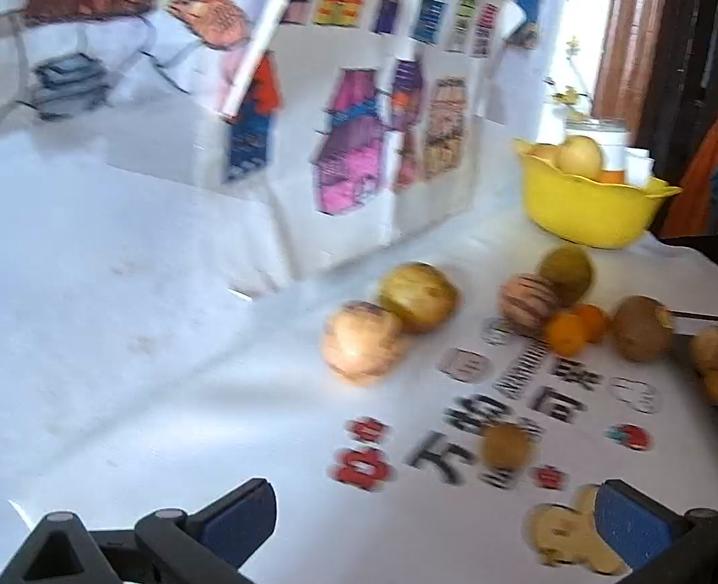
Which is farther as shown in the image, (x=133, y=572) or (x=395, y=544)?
(x=395, y=544)

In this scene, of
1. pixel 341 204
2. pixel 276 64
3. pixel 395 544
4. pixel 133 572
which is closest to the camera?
pixel 133 572

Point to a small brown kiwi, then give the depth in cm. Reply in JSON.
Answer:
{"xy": [505, 447], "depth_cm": 25.0}

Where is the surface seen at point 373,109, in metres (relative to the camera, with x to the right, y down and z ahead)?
(0.008, -0.142, 0.371)

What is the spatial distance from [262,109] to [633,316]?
309 millimetres

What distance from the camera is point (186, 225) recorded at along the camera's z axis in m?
0.282

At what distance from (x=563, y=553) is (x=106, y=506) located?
0.764ft

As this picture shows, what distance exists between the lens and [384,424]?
288 mm

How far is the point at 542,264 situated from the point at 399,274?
0.154m

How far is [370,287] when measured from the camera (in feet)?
1.415

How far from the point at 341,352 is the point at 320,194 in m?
0.125

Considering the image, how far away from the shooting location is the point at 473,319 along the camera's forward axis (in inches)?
16.01

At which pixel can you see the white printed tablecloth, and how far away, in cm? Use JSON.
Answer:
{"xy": [239, 434], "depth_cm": 27.1}

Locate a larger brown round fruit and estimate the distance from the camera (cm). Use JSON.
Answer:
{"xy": [644, 328], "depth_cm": 34.2}

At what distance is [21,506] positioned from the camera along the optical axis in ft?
0.667

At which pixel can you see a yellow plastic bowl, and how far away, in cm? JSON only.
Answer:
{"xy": [592, 202], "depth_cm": 51.8}

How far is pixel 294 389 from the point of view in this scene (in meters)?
0.310

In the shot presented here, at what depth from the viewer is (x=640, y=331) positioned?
0.343m

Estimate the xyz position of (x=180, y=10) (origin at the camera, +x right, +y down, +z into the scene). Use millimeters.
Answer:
(-97, -149, 221)

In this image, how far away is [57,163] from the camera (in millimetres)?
203

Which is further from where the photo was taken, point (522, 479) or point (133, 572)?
point (522, 479)
